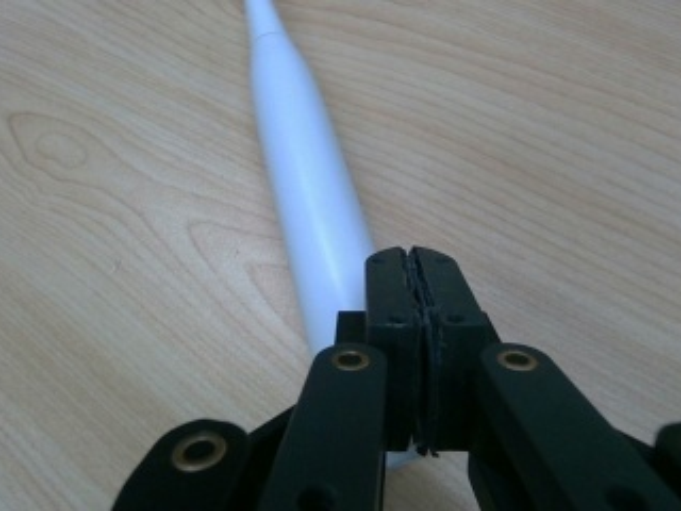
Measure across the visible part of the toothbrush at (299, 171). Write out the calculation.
Real size ≈ 2.4 cm
Opposite edges: (270, 179), (343, 161)
Size in the image = √((343 − 270)² + (179 − 161)²) = 75 px
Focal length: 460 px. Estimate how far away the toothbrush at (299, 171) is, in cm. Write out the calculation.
Depth = focal length × real size / size in the image = 460 × 2.4 / 75 = 14.7 cm
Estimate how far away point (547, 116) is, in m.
0.17
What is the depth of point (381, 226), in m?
0.15
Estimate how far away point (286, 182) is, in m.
0.15
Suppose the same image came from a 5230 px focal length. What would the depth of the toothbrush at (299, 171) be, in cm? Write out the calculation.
Depth = focal length × real size / size in the image = 5230 × 2.4 / 75 = 167.4 cm
